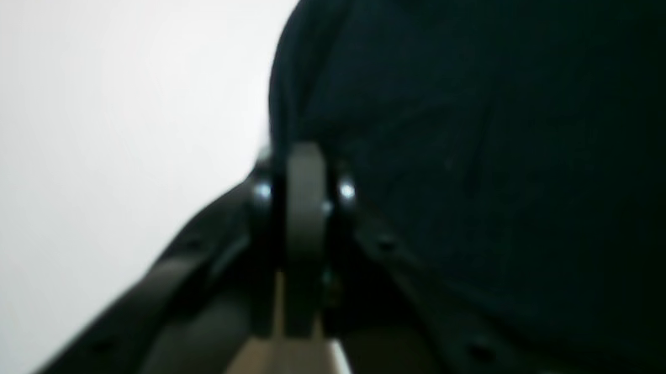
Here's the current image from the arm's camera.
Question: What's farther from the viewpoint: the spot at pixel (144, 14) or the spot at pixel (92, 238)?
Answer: The spot at pixel (144, 14) is more distant.

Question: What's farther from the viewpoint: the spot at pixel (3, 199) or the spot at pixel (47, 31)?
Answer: The spot at pixel (47, 31) is more distant.

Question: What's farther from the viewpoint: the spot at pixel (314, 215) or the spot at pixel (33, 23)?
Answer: The spot at pixel (33, 23) is more distant.

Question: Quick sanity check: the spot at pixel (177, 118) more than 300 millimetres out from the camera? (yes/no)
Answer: no

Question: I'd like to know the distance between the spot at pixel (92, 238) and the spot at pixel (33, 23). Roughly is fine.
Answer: That's roughly 94 millimetres.

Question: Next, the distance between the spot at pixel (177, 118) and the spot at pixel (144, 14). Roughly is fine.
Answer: The distance is about 49 millimetres.

